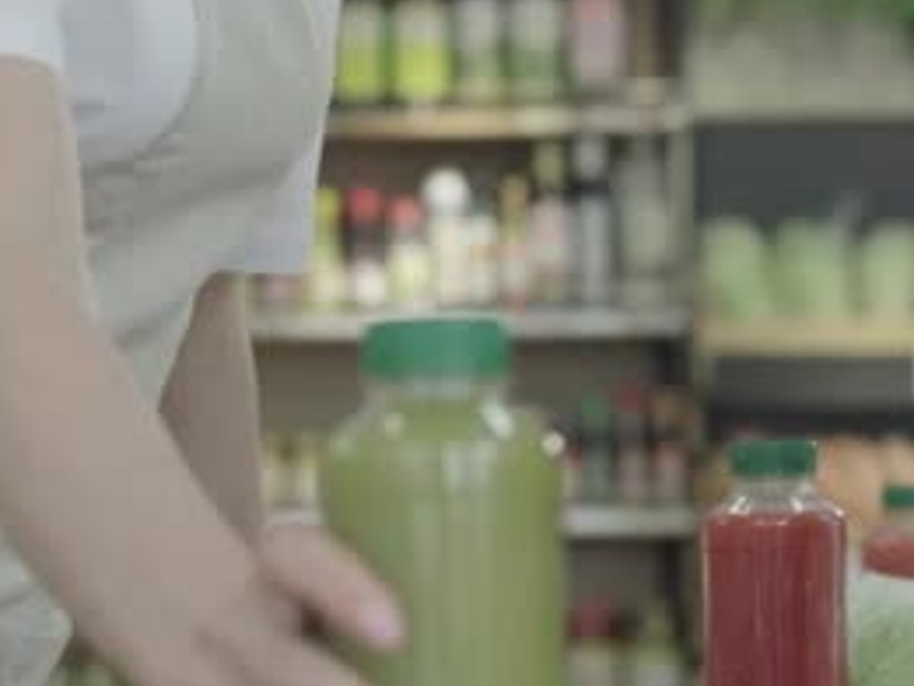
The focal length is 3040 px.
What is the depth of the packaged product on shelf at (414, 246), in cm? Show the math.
Endpoints: (405, 195), (414, 311)
Physical size ~ 20.9 cm
Size in pixels = sqrt((414 - 405)**2 + (311 - 195)**2) = 116 px
Distance from the camera = focal length * physical size / size in pixels = 3040 * 20.9 / 116 = 547.7 cm
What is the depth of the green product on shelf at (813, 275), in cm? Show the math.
Endpoints: (813, 219), (813, 318)
Physical size ~ 18.2 cm
Size in pixels = 318 - 219 = 99 px
Distance from the camera = focal length * physical size / size in pixels = 3040 * 18.2 / 99 = 558.9 cm
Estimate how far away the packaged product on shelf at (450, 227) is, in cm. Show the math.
Endpoints: (442, 166), (459, 305)
Physical size ~ 25.0 cm
Size in pixels = sqrt((459 - 442)**2 + (305 - 166)**2) = 140 px
Distance from the camera = focal length * physical size / size in pixels = 3040 * 25.0 / 140 = 542.9 cm
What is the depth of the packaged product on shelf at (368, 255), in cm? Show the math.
Endpoints: (363, 186), (367, 310)
Physical size ~ 22.0 cm
Size in pixels = sqrt((367 - 363)**2 + (310 - 186)**2) = 124 px
Distance from the camera = focal length * physical size / size in pixels = 3040 * 22.0 / 124 = 539.4 cm
